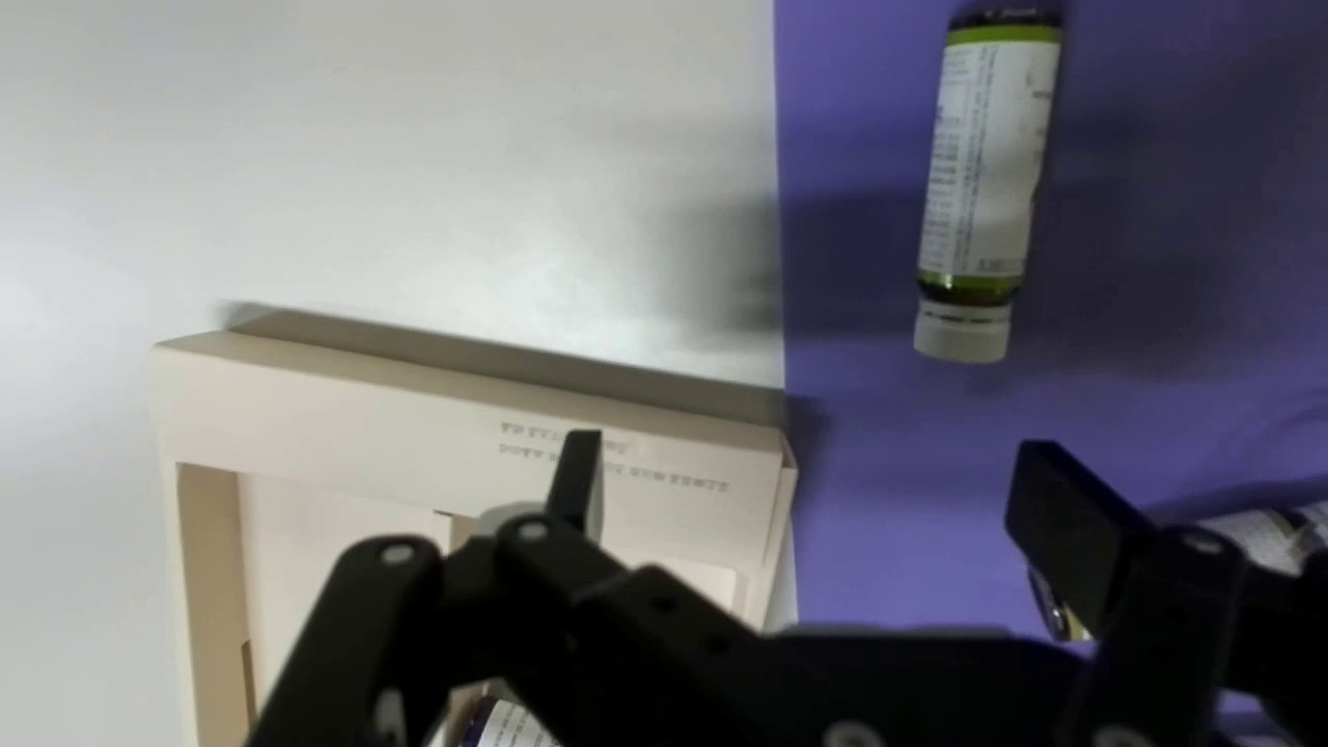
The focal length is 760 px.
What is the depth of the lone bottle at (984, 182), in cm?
16.6
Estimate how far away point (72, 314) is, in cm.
24.7
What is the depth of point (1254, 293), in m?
0.189
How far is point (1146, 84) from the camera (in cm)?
18.0
